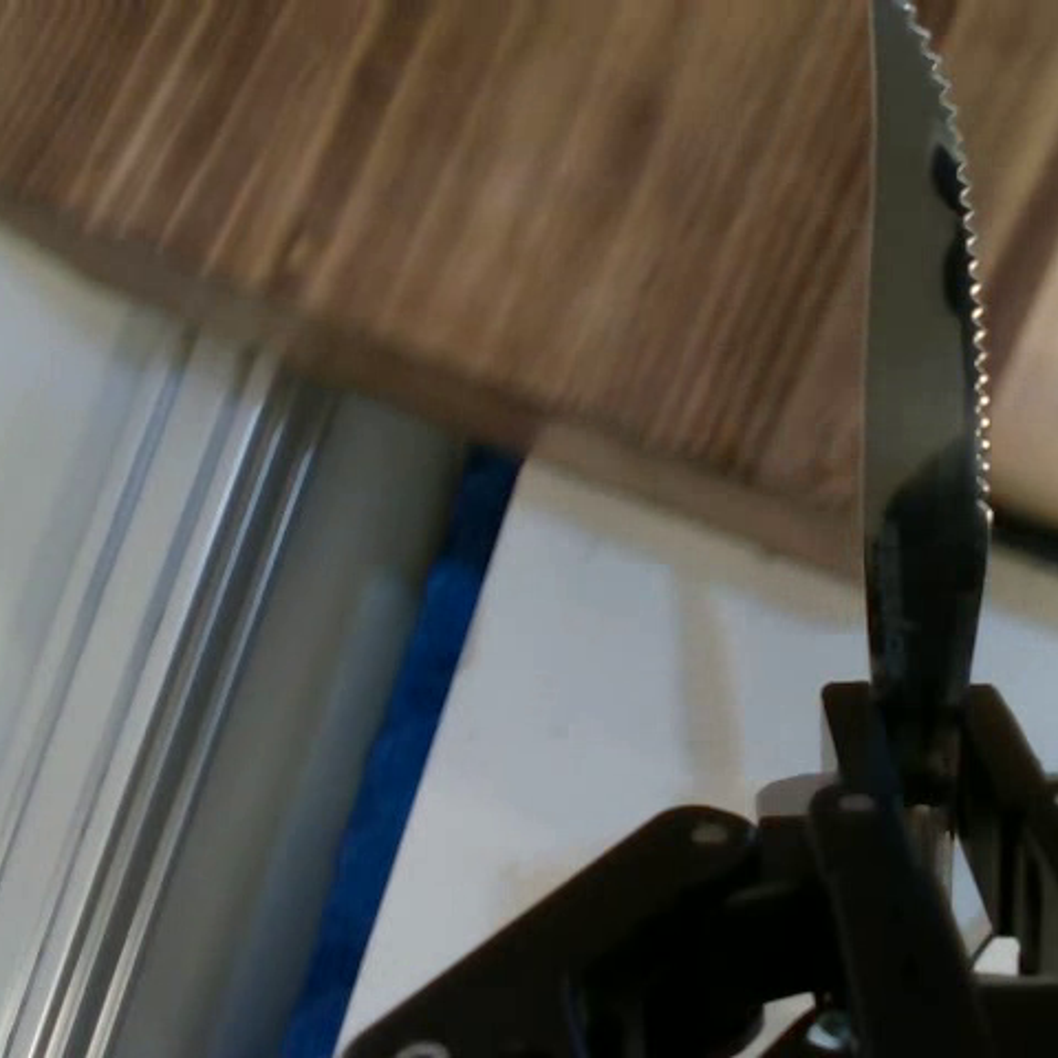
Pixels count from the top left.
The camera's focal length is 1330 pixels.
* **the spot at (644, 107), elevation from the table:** 5.3 inches
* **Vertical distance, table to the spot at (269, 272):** 5.2 inches
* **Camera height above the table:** 18.7 inches
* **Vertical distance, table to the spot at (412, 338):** 5.2 inches
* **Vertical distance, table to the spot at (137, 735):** 0.0 inches
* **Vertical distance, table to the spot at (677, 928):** 13.9 inches
